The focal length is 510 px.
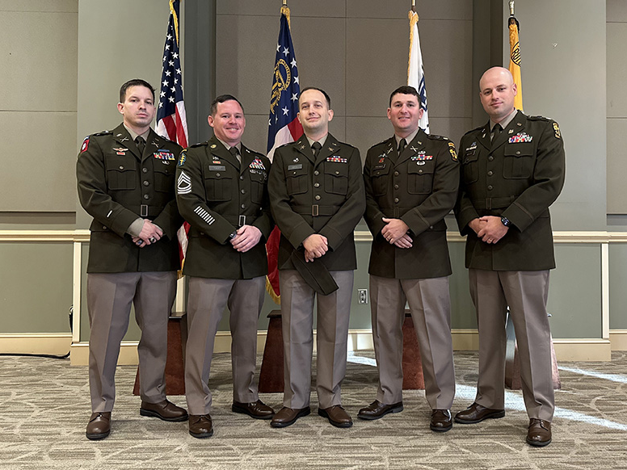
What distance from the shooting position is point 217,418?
8.75 ft

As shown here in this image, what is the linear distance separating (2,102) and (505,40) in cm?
414

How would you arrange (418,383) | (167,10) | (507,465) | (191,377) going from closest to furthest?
(507,465) → (191,377) → (418,383) → (167,10)

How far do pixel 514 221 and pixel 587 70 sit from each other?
8.10 ft

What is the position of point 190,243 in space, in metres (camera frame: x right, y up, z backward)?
(-0.62, -0.04, -2.58)

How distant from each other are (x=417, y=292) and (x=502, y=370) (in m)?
0.60

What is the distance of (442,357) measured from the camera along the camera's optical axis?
2.53m

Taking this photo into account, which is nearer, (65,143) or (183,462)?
(183,462)

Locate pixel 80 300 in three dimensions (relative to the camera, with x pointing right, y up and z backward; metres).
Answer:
(-1.76, -0.50, -3.87)

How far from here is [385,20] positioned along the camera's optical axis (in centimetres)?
453

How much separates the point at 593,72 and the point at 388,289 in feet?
9.21

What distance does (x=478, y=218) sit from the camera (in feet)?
8.19

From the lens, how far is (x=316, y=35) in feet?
14.8

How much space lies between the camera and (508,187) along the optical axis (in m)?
2.45

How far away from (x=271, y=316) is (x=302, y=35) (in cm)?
259

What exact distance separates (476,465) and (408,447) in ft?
1.01

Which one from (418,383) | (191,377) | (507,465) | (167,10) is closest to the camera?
(507,465)

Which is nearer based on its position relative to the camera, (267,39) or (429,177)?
(429,177)

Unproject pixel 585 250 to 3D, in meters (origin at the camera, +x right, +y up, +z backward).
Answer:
(2.15, -0.12, -4.04)

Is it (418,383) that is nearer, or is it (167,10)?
(418,383)

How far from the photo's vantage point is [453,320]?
4.43 m

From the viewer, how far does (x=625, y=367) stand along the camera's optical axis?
379 centimetres

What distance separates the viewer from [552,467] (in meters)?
2.05
